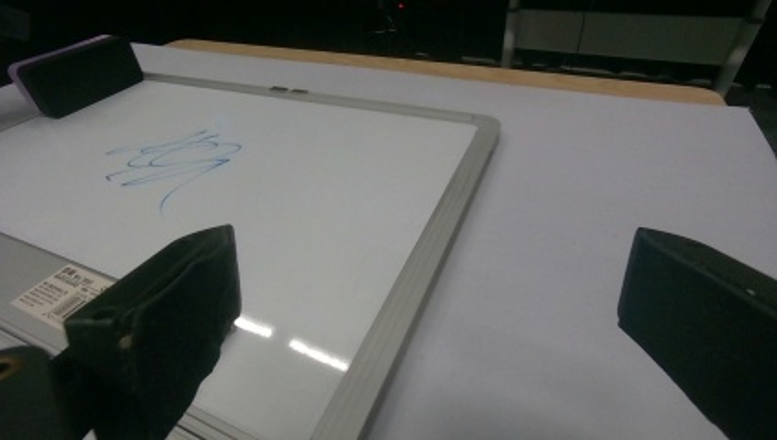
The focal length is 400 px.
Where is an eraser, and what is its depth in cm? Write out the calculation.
Location: (79, 76)
Opposite edges: (29, 95), (133, 50)
Size in the image = sqrt((133 - 29)^2 + (95 - 50)^2) = 113 px
Physical size ≈ 11.0 cm
Distance = focal length * physical size / size in the image = 400 * 11.0 / 113 = 38.9 cm
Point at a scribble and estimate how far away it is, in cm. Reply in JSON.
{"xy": [171, 160], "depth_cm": 31.5}
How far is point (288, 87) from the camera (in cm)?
43.3
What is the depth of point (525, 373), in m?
0.169
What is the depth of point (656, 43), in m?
1.384
